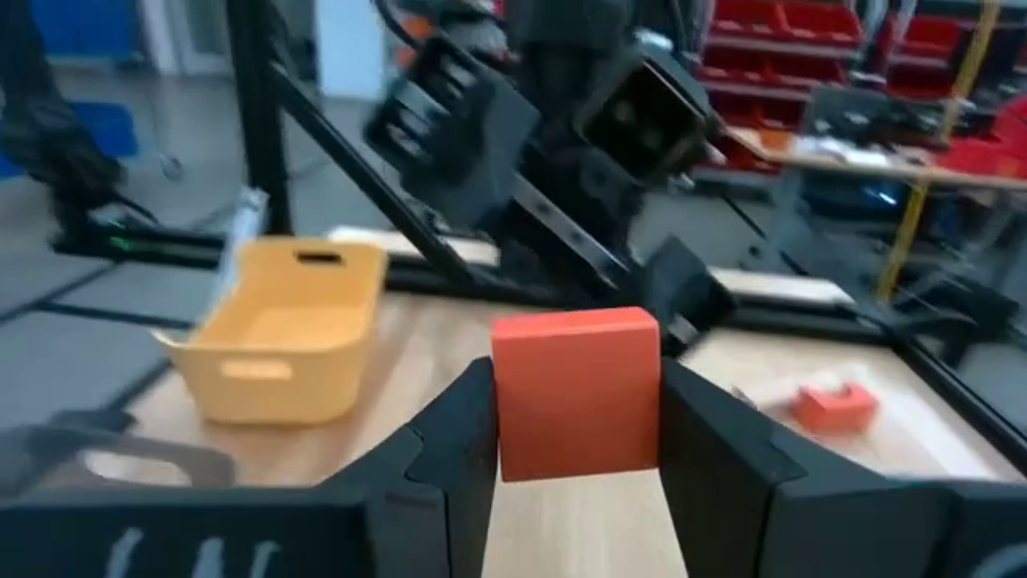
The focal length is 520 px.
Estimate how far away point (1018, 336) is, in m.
2.430
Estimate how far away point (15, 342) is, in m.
1.770
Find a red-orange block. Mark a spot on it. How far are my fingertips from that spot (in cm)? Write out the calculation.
Where the fingertips would meet: pixel (565, 379), depth ≈ 10.9 cm
Red-orange block: pixel (576, 394), depth ≈ 9.2 cm
Ahead = object depth - fingertip depth = 9.2 - 10.9 = -1.7 cm
Right of the fingertips ≈ 0.0 cm
Down from the fingertips ≈ 0.0 cm
Straight-line distance = √(ahead² + right² + down²) = √((-1.7)² + 0.0² + 0.0²) = 1.7 cm
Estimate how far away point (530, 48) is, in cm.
27.6
